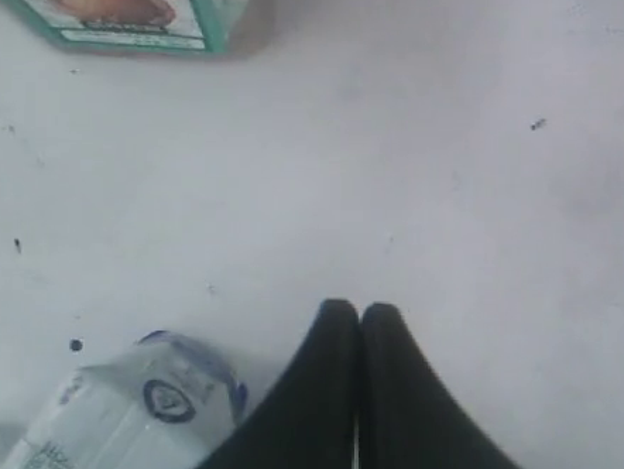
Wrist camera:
From the camera, how far is the spot at pixel [19, 68]? Measure in meters.
=> 0.267 m.
Is distance camera to the blue-white carton at [110, 440] smaller than 0.29 m?
=> Yes.
If I'm looking through this camera, how far away is the spot at pixel [123, 144]? Measure in meters.
=> 0.268 m.
Tell me: the spot at pixel [609, 312] or the spot at pixel [372, 431], which is nearer the camera?
=> The spot at pixel [372, 431].
Tell me the distance from the viewpoint to the spot at pixel [209, 26]. Measure in meters.
=> 0.224 m.
What distance is there between the spot at pixel [19, 68] and the blue-white carton at [110, 440]? Measure in meters.
=> 0.162 m.
What's the depth of the spot at pixel [7, 238] in this frame? Measure in meters.
=> 0.265 m.
